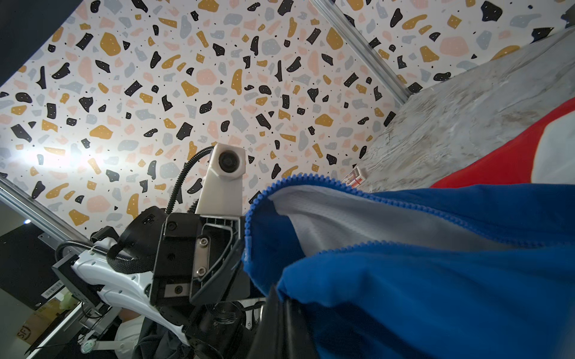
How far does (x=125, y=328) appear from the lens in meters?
0.681

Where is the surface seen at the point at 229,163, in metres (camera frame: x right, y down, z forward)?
(-0.056, -0.014, 0.210)

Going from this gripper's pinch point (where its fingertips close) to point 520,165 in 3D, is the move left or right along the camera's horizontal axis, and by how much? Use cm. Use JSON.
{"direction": "right", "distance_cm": 25.8}

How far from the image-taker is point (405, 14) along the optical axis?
51.7 centimetres

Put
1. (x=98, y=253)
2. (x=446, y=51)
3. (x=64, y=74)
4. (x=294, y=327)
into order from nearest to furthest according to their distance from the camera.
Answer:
(x=294, y=327), (x=98, y=253), (x=446, y=51), (x=64, y=74)

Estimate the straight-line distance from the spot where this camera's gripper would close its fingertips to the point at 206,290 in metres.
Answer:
0.073

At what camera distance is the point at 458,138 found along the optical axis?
1.173 ft

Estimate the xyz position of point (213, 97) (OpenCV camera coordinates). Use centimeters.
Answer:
(-22.6, -24.7, 65.5)

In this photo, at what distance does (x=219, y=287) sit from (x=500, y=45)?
676mm

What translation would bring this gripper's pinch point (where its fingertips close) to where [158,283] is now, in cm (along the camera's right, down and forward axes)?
(-9.7, 2.7, 6.3)

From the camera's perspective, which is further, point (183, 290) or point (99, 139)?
point (99, 139)

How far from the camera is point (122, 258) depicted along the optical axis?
223 mm

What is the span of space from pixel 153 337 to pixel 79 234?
14.91 inches

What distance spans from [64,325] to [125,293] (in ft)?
1.878

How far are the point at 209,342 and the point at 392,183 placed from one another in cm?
42.9

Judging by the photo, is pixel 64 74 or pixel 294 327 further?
pixel 64 74

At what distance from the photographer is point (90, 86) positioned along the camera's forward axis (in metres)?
0.613

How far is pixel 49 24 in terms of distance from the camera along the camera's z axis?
597 mm

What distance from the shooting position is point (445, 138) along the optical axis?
38.4 centimetres

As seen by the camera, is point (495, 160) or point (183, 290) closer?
point (183, 290)

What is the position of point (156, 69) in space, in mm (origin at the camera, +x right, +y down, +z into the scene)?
(-397, -319, 635)

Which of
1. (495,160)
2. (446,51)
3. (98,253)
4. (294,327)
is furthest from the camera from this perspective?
(446,51)

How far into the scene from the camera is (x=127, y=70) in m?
0.625

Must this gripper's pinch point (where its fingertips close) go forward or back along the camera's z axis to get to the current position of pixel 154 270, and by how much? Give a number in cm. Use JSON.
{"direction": "forward", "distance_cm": 6.3}

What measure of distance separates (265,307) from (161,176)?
683mm

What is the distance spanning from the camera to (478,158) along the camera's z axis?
0.299 meters

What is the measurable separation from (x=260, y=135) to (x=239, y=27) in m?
0.331
